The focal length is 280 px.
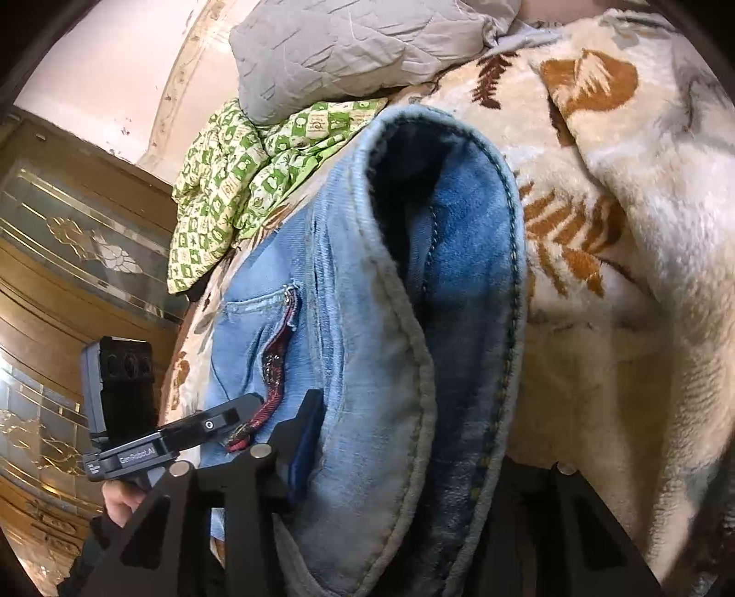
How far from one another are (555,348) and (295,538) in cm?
10.7

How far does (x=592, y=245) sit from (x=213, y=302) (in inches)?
20.92

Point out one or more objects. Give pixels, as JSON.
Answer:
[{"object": "jeans", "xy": [414, 322]}, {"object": "wooden cabinet", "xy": [69, 276]}]

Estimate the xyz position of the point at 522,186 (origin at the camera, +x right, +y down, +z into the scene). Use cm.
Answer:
(8.2, -7.5, 12.5)

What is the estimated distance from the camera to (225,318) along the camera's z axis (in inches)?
7.55

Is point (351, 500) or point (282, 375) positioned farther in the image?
point (282, 375)

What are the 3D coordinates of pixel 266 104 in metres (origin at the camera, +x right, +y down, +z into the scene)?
(-0.186, -0.388, 0.362)

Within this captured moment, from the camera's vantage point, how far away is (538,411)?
3.34 inches

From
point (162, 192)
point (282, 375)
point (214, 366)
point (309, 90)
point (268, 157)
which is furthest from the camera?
point (162, 192)

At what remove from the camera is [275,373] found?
0.146 m

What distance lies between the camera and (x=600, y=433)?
0.215 feet

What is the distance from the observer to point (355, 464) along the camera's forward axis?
70 mm

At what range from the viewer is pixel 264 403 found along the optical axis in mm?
147

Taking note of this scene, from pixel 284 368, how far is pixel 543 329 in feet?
0.414

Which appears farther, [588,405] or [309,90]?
[309,90]

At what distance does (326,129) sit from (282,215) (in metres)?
0.156

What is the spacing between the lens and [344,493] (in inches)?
2.68

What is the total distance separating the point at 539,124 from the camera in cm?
12.9
